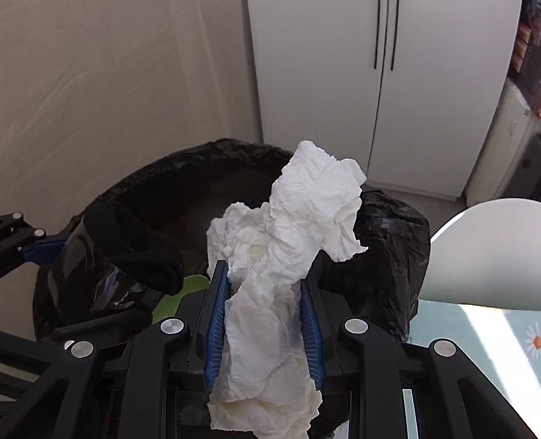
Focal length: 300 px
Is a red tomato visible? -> no
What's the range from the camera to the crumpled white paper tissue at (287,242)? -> approx. 9.4 centimeters
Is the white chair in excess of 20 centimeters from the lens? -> yes
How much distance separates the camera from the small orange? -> small orange not found
